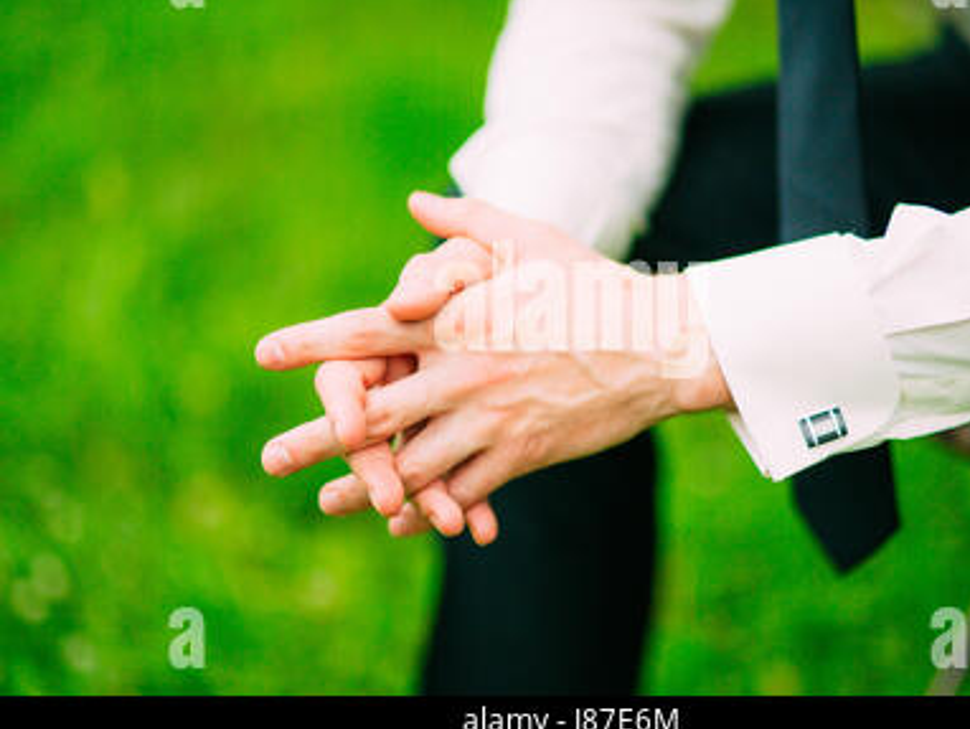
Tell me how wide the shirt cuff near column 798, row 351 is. For the shirt cuff near column 798, row 351, the width is 7.2 centimetres.
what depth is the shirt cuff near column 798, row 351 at From the lens, the shirt cuff near column 798, row 351 is about 82.3 centimetres away.
